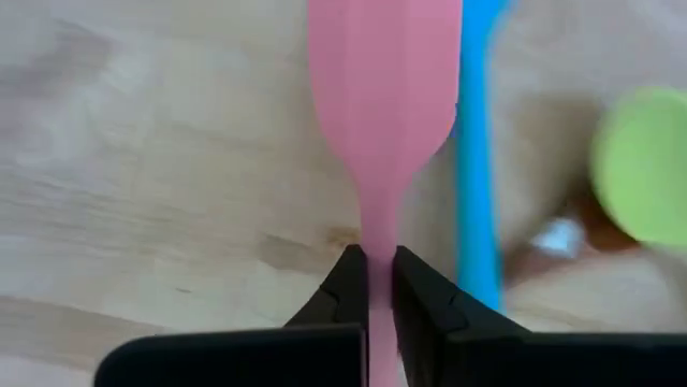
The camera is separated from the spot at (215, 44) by 11 centimetres.
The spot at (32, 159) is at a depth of 12 centimetres.
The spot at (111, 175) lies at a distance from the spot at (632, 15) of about 19 centimetres.
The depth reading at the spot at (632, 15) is 12 centimetres.
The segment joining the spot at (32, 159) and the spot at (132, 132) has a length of 3 centimetres.
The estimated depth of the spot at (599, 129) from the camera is 13 centimetres.
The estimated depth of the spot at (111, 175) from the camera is 12 centimetres.
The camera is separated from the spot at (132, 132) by 12 centimetres.
